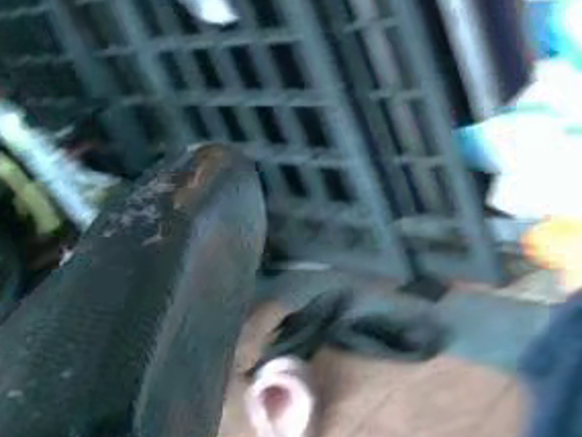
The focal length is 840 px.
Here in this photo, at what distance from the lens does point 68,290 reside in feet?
0.233

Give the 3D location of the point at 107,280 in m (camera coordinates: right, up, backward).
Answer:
(-0.015, -0.005, -0.071)

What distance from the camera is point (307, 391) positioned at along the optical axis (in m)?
1.393

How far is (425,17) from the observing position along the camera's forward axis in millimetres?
1278

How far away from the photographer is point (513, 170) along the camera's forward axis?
0.414 metres

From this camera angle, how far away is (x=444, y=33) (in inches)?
53.02

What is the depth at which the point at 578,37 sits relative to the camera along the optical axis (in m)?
0.318

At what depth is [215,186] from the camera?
86 millimetres

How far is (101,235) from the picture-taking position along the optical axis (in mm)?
78

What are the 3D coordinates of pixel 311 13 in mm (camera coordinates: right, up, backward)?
(35, 341, -1360)

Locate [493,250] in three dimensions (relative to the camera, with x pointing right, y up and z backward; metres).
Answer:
(0.350, -0.054, -1.415)

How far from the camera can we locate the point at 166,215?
0.079 m
